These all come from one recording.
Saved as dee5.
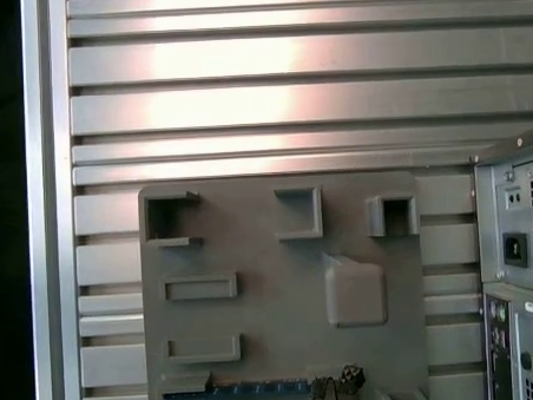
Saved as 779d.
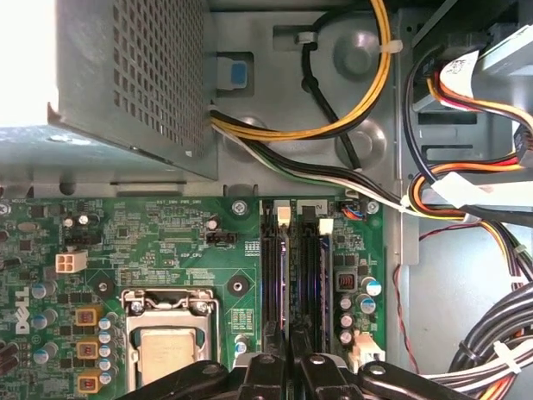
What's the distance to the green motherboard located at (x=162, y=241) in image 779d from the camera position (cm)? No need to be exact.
Approx. 19 cm
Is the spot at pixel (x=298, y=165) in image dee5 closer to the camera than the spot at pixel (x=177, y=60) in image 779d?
No
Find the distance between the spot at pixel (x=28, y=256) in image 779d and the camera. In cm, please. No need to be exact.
Approx. 19 cm
